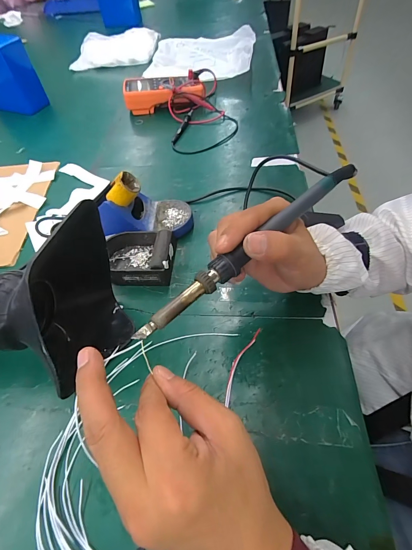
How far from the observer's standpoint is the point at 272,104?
67.5 centimetres

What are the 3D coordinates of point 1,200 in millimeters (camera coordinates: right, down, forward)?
(-364, -133, 528)

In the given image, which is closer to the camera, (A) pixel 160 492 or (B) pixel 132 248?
(A) pixel 160 492

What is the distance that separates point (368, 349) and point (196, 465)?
0.405 m

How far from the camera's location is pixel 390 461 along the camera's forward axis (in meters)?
0.395

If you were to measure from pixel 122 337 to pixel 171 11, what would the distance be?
143.4 centimetres

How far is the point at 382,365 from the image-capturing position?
0.438 m

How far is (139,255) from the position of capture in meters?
0.424

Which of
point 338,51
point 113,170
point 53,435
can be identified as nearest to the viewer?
point 53,435

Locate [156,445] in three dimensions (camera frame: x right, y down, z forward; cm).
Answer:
(-2.6, 8.9, 15.5)

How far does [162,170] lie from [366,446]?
50.9 cm

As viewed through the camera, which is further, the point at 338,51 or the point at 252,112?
the point at 338,51

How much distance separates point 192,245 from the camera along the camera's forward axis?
0.436 m

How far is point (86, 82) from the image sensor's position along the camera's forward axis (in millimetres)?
849

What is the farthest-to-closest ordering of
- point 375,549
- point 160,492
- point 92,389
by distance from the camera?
1. point 375,549
2. point 92,389
3. point 160,492

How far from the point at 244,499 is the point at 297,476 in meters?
0.127

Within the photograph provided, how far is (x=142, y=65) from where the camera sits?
2.839 feet

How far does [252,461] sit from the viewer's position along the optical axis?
7.07 inches

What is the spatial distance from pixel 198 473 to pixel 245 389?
168mm

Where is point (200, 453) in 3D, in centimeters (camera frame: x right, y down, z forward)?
(-0.3, 9.6, 16.0)

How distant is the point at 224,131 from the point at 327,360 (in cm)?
50.7

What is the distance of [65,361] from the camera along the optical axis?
0.322 metres

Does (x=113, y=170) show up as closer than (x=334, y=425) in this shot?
No
